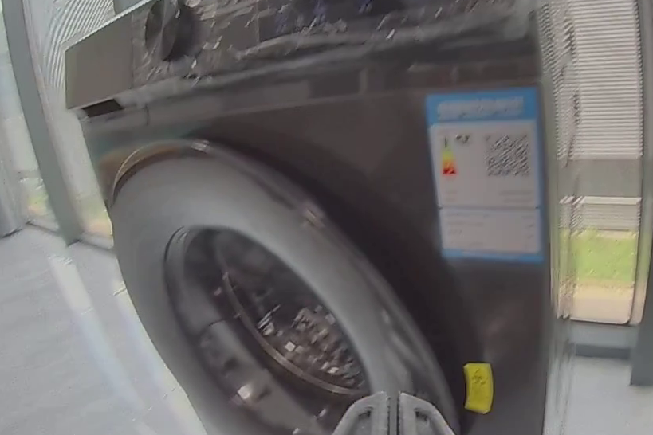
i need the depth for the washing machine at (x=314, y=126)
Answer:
28.9 cm
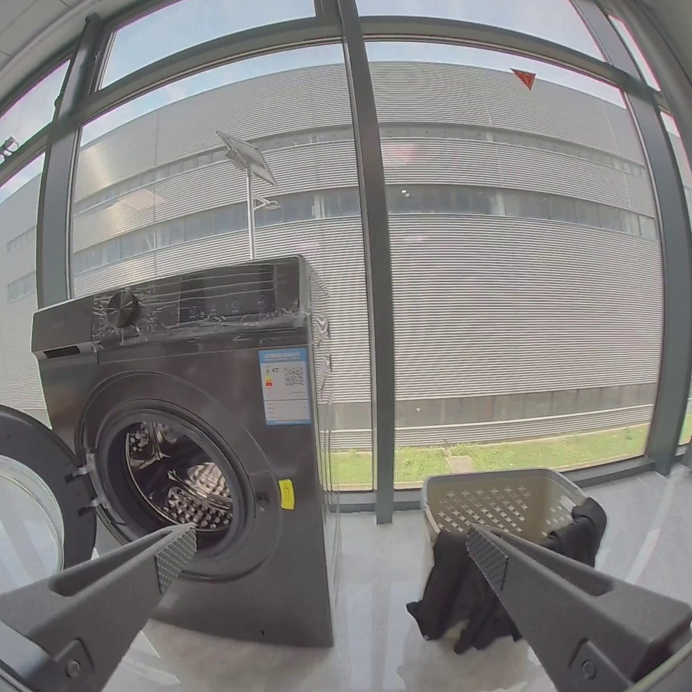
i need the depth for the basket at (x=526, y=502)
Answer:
65.0 cm
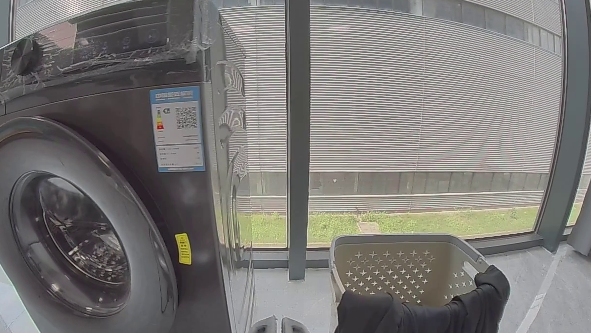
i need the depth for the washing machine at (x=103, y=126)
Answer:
30.3 cm
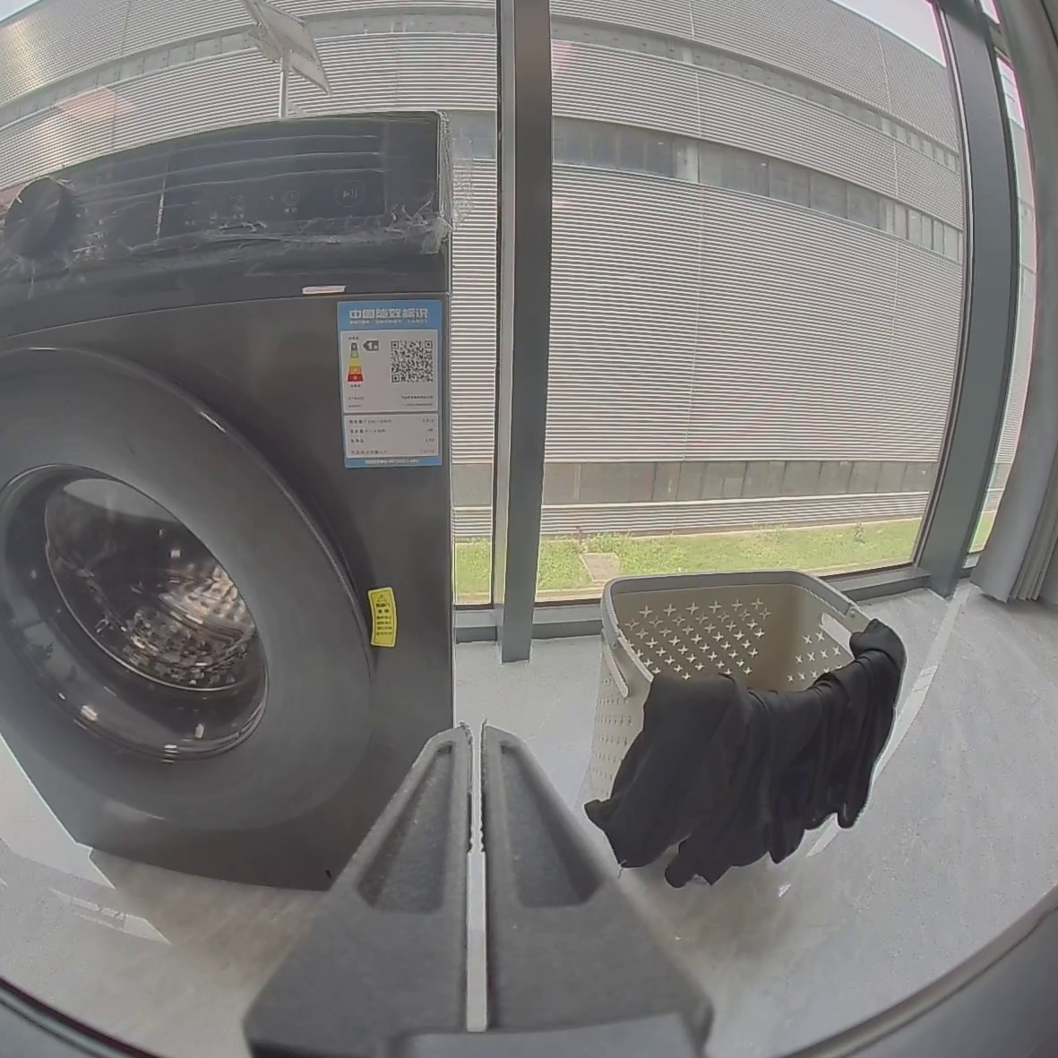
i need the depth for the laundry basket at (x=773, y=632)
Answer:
66.5 cm
